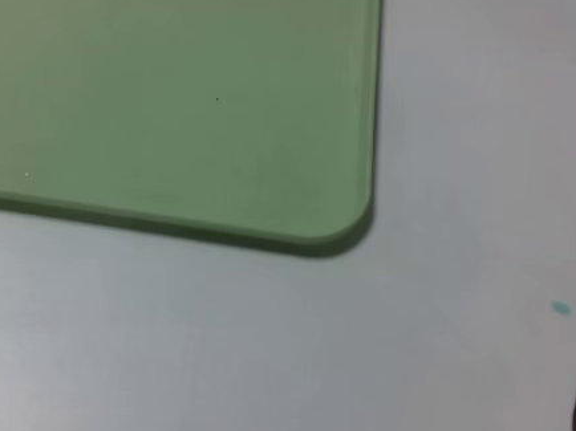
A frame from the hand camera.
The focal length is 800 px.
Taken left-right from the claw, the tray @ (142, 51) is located 0.040 m to the left.
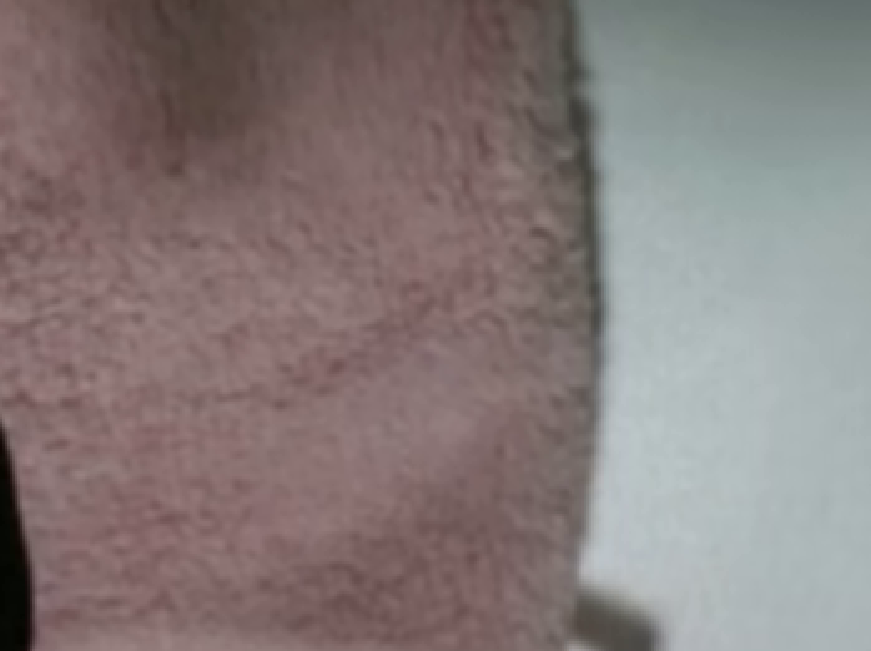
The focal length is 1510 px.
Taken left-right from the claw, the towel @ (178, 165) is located 0.047 m to the left.
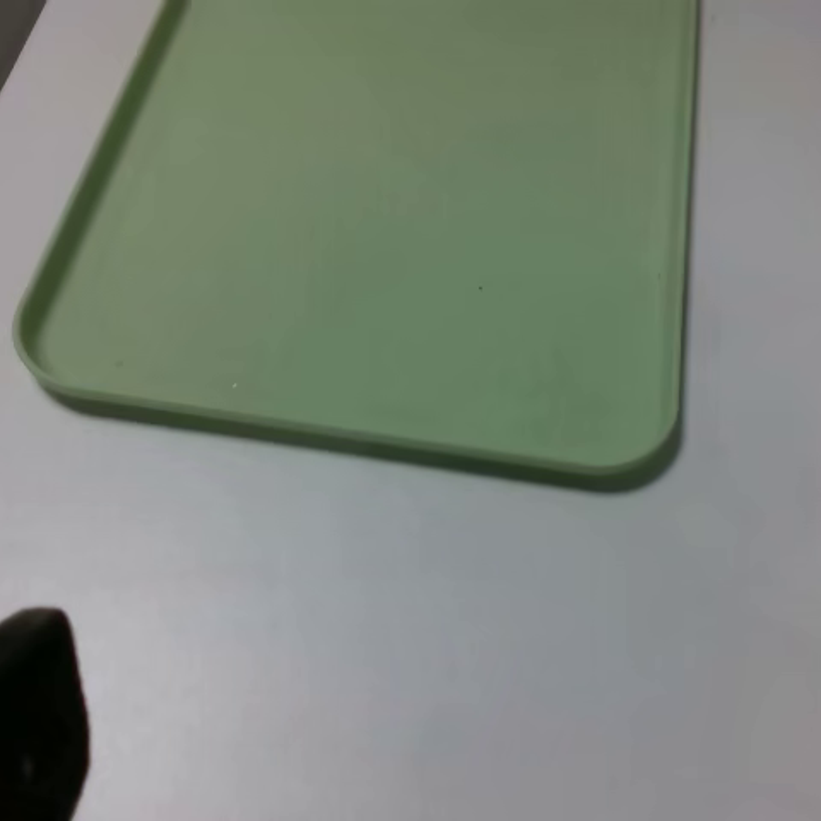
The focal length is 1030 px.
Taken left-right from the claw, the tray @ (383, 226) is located 0.040 m to the left.
